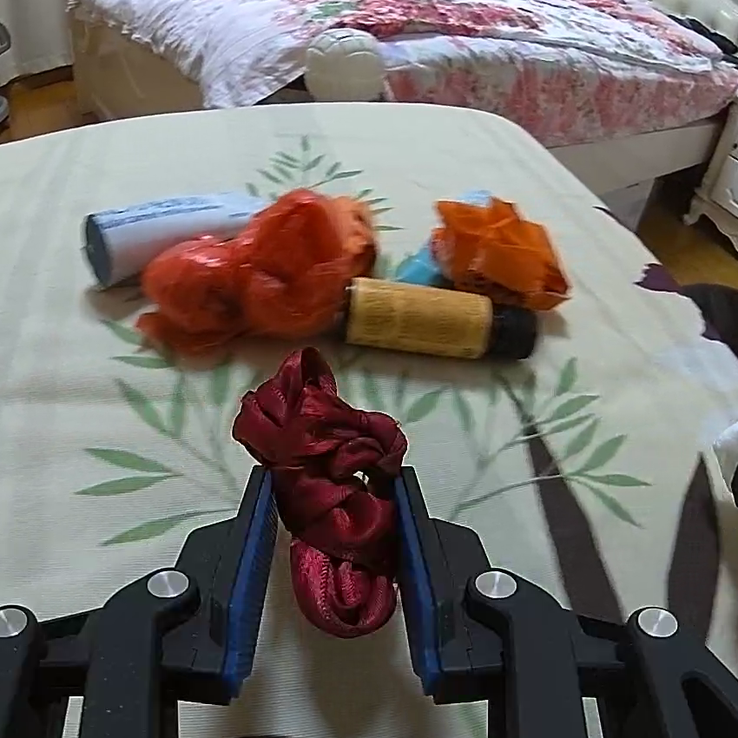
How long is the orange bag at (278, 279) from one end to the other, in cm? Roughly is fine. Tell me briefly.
10 centimetres or so.

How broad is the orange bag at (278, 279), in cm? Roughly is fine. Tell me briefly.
Maybe 4 centimetres.

